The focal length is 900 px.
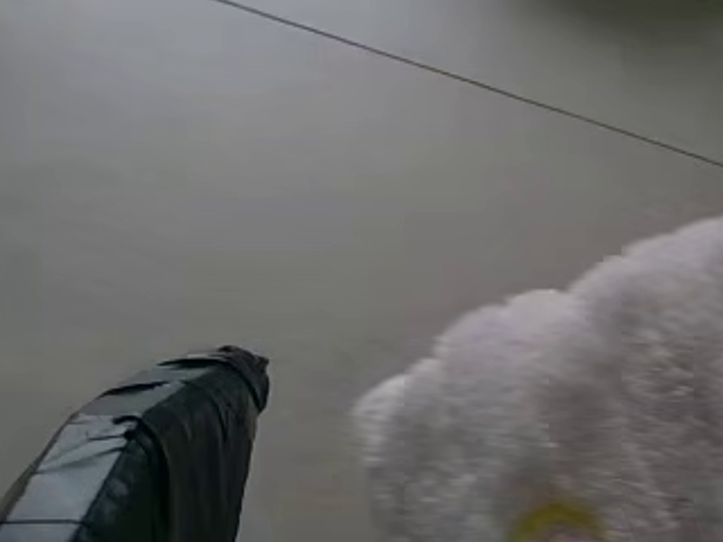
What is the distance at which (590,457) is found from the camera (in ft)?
0.425

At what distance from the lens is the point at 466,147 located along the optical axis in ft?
0.820

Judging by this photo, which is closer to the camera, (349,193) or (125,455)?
(125,455)

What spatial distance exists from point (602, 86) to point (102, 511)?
0.816 feet

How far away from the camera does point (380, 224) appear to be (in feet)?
0.733

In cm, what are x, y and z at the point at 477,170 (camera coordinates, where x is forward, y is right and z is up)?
(24.3, 3.2, 2.7)

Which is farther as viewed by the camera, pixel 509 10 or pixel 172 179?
pixel 509 10

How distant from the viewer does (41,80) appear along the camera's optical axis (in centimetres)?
25.2

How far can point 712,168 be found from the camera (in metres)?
0.257

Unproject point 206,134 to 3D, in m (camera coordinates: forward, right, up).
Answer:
(0.242, -0.040, 0.035)

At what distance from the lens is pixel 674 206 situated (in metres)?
0.241

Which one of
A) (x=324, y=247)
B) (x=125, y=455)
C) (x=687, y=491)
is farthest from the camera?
(x=324, y=247)

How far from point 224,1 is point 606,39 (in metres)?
0.128

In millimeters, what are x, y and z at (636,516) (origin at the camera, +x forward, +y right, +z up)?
(125, 39, -35)

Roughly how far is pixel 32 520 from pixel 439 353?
91mm

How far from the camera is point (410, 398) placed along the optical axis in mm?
145

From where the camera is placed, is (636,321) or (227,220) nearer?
(636,321)

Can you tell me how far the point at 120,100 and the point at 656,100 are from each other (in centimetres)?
16.1

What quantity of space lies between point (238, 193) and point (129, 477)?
0.162 meters

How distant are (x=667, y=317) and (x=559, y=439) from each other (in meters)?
0.027

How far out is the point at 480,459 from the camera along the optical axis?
134mm

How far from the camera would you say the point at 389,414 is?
5.69 inches

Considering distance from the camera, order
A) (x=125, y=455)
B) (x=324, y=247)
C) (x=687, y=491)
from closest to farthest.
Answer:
(x=125, y=455)
(x=687, y=491)
(x=324, y=247)
